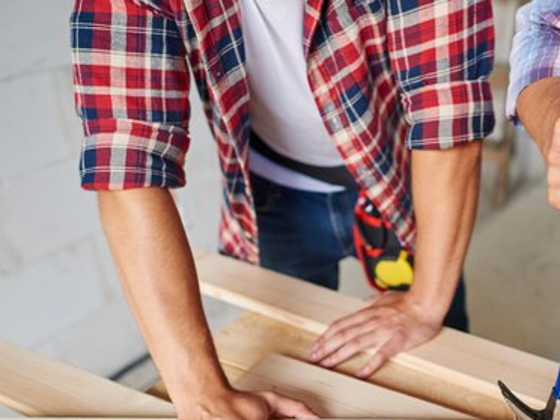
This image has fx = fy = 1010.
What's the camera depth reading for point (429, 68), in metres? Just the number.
1.42
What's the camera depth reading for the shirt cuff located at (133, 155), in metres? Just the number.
1.28
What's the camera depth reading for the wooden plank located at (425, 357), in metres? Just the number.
1.46
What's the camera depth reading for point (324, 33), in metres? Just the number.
1.43
